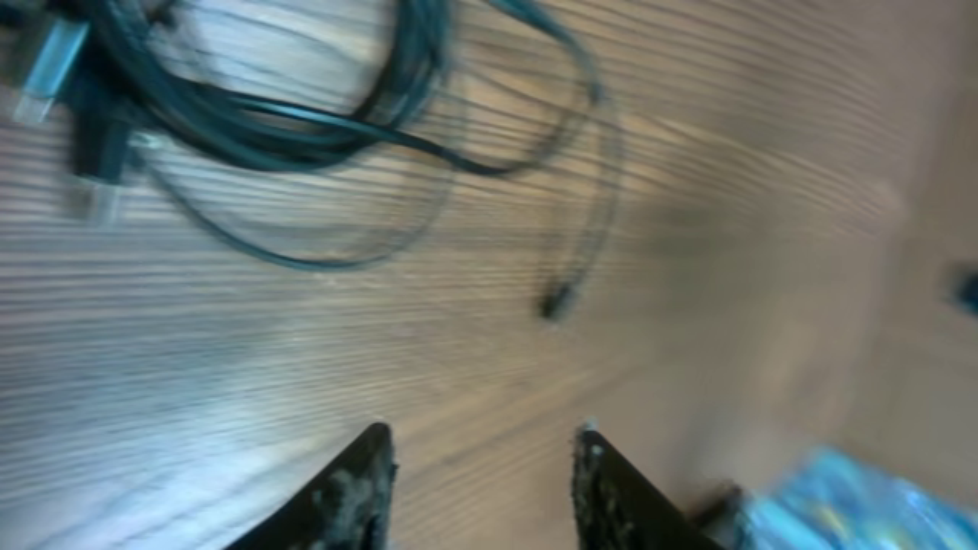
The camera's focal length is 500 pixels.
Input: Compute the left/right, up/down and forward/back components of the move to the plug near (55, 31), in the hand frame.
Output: left 11.1 centimeters / up 7.3 centimeters / forward 7.1 centimeters
